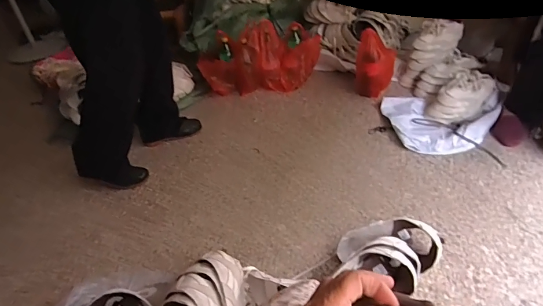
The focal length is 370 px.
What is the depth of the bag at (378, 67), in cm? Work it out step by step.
Edge pixels: (374, 30), (363, 96)
Actual span: about 27.8 cm
Span in the image = sqrt((374 - 363)^2 + (96 - 30)^2) = 67 px
Distance from the camera = focal length * actual span / span in the image = 370 * 27.8 / 67 = 153.5 cm
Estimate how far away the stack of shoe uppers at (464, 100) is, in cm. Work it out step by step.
Edge pixels: (482, 73), (440, 122)
Actual span: about 24.1 cm
Span in the image = sqrt((482 - 440)^2 + (122 - 73)^2) = 65 px
Distance from the camera = focal length * actual span / span in the image = 370 * 24.1 / 65 = 137.2 cm
